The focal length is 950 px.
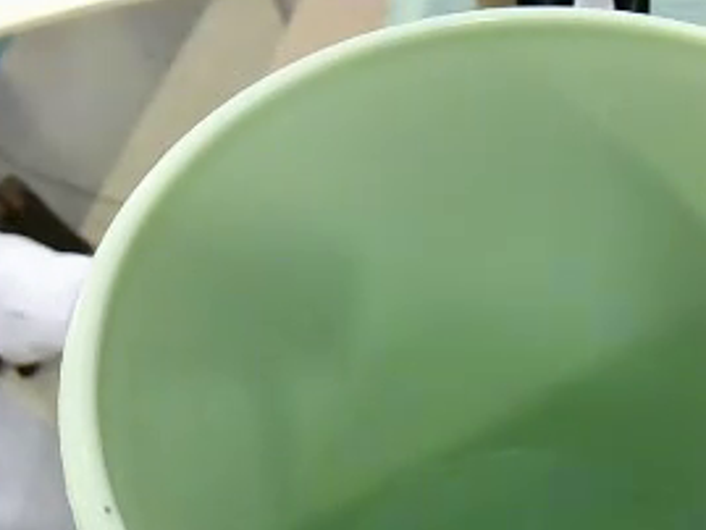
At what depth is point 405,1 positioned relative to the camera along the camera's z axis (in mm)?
883

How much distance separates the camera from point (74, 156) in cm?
245.2

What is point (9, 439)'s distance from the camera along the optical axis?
641mm

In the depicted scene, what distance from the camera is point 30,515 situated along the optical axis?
63.5 centimetres

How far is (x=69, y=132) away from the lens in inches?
100.41
